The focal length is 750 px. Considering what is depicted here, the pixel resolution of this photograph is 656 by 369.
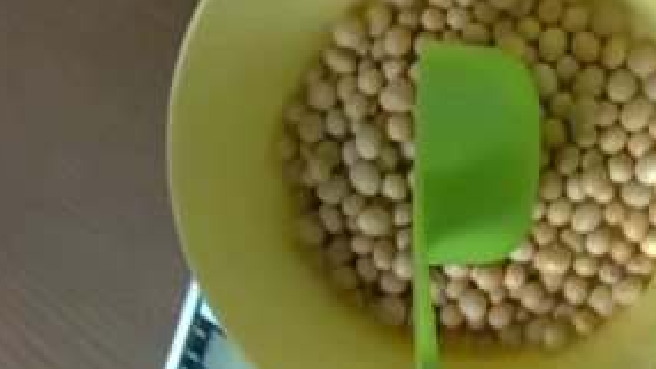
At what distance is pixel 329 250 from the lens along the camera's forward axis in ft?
0.615

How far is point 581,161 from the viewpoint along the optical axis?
0.524ft

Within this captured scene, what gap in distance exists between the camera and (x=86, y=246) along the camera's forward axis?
30.3 cm

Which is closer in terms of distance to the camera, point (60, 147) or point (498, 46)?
point (498, 46)

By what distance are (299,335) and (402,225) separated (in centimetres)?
3.5

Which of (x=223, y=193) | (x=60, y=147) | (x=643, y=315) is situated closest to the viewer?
(x=643, y=315)

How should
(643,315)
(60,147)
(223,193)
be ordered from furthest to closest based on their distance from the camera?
(60,147)
(223,193)
(643,315)

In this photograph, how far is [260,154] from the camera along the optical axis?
0.185 m

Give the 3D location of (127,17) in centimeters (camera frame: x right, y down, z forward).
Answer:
(-7.0, -5.9, 28.0)

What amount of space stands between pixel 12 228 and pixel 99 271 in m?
0.047

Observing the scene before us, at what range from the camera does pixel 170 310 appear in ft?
0.941

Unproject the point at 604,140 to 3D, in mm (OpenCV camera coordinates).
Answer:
(60, -10, 157)

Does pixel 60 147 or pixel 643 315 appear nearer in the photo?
pixel 643 315

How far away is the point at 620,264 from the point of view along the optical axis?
0.158m

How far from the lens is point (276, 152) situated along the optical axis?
7.43 inches

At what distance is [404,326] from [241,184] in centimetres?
5.3

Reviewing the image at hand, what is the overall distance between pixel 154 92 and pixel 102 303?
0.088m

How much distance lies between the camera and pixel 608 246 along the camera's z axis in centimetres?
15.9

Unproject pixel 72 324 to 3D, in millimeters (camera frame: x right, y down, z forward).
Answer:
(-102, 57, 312)

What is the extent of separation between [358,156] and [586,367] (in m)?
0.072

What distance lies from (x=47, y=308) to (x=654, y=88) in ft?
0.845

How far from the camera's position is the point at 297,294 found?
18.0 centimetres

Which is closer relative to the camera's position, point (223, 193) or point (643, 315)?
point (643, 315)
